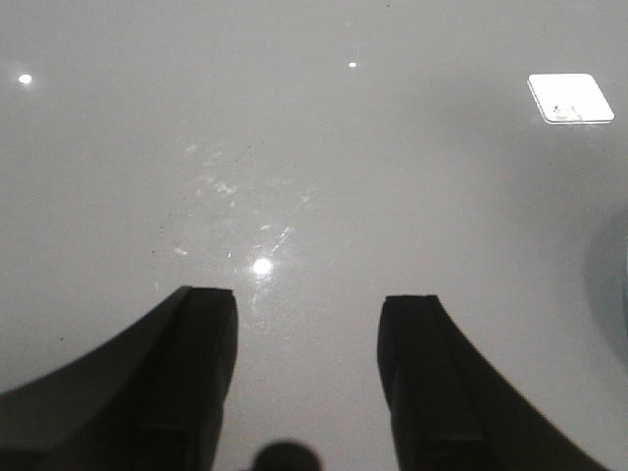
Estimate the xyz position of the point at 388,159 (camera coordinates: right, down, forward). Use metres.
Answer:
(0.059, -0.044, 0.389)

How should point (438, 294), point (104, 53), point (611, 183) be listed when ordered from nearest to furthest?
point (438, 294)
point (611, 183)
point (104, 53)

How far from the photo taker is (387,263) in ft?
1.086

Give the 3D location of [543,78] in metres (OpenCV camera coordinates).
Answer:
(0.213, -0.126, 0.453)

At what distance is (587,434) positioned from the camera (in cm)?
26.8

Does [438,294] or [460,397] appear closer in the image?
[460,397]

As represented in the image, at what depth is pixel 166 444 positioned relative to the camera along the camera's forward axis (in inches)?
3.00

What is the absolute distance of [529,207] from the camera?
1.184 ft

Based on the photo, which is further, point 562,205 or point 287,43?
point 287,43

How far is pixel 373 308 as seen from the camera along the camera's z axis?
311 millimetres

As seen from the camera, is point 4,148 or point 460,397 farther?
point 4,148

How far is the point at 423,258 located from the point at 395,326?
0.241 metres

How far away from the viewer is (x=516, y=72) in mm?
458

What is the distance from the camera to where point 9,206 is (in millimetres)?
358

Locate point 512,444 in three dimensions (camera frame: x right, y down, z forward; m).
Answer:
(0.028, 0.033, 0.069)

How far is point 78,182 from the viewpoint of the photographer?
1.223ft

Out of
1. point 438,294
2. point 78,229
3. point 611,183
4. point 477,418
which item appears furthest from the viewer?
point 611,183

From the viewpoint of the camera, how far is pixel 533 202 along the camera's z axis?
1.195 ft

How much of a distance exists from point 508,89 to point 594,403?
0.277 metres

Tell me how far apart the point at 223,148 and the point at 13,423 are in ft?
1.127

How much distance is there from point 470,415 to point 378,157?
32.5cm

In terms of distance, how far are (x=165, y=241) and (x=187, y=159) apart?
8.0 cm

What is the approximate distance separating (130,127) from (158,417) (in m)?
0.373
